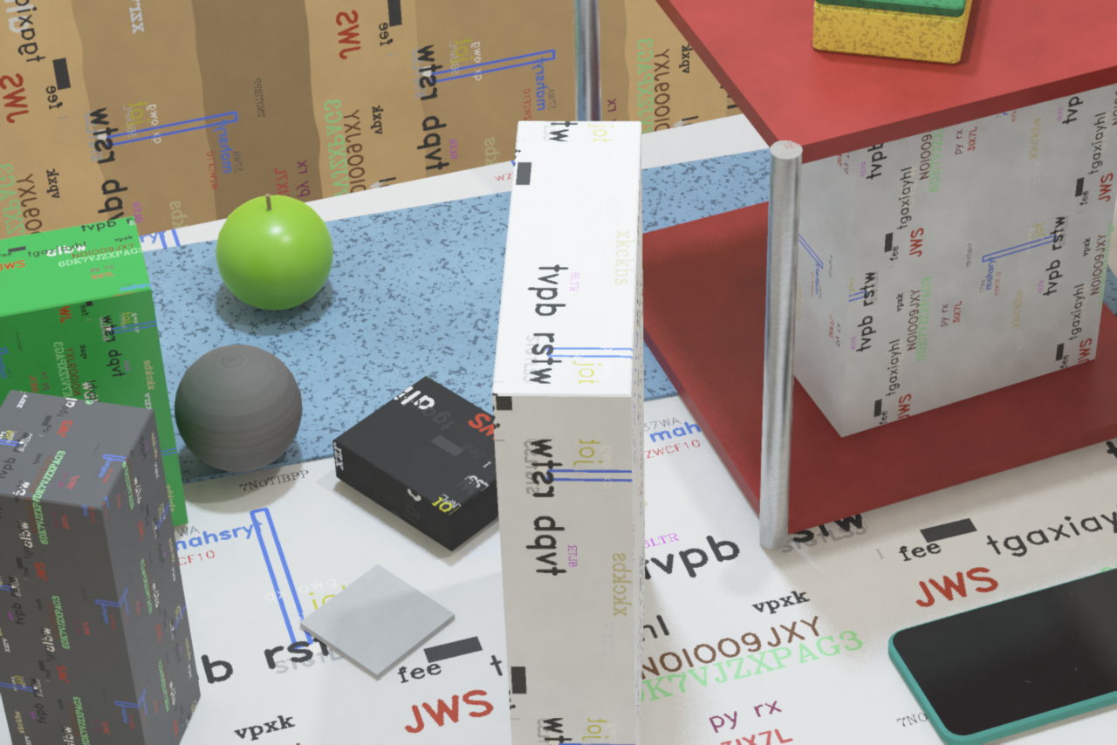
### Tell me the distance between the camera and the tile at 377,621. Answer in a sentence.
The tile at 377,621 sits about 1.35 metres away.

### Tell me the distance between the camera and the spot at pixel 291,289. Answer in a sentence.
The spot at pixel 291,289 sits about 1.51 metres away.

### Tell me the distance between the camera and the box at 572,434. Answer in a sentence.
The box at 572,434 sits about 1.08 metres away.

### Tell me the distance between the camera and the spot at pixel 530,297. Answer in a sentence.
The spot at pixel 530,297 sits about 1.12 metres away.

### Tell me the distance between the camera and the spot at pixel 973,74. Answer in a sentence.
The spot at pixel 973,74 sits about 1.28 metres away.

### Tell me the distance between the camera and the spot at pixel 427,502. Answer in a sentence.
The spot at pixel 427,502 sits about 1.38 metres away.

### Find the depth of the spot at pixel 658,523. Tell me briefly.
Looks like 1.41 metres.

